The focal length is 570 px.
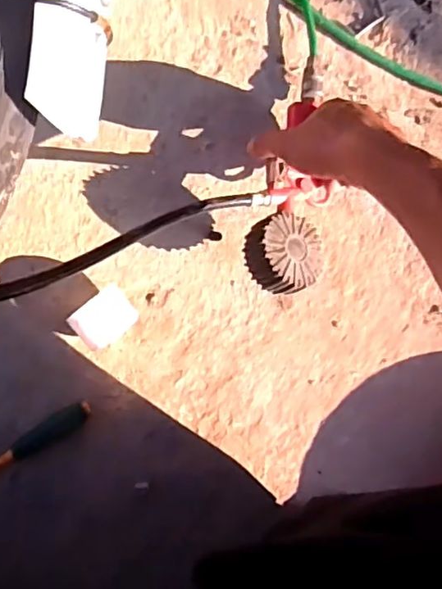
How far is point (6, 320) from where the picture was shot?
21.81 inches

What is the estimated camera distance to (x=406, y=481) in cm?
64.6

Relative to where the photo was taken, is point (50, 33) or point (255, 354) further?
point (255, 354)

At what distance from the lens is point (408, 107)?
0.656 meters

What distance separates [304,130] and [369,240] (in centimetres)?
18.8

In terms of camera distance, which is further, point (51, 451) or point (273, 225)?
point (51, 451)

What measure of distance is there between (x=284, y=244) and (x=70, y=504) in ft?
1.113

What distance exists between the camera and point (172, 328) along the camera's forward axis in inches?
23.24

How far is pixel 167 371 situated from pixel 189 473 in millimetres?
111

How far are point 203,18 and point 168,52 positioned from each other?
54 mm

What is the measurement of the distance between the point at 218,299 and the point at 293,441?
17.2 cm

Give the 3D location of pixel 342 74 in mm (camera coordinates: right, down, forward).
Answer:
(129, -237, 637)

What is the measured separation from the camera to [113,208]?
1.897 feet

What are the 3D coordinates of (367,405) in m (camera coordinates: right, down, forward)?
(0.158, 0.122, 0.635)

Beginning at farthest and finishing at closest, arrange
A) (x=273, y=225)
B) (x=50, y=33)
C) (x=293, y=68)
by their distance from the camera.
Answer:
(x=293, y=68) → (x=273, y=225) → (x=50, y=33)

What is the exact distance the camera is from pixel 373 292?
636 millimetres

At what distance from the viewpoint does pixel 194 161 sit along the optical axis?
0.599 m

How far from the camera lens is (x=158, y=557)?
1.927 ft

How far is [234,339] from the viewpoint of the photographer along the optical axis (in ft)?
1.984

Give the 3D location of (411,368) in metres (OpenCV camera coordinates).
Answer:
(0.203, 0.080, 0.633)

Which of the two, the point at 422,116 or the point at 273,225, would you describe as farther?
the point at 422,116

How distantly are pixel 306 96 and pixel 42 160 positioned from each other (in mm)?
273

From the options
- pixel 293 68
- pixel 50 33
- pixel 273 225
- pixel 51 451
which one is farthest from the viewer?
pixel 293 68
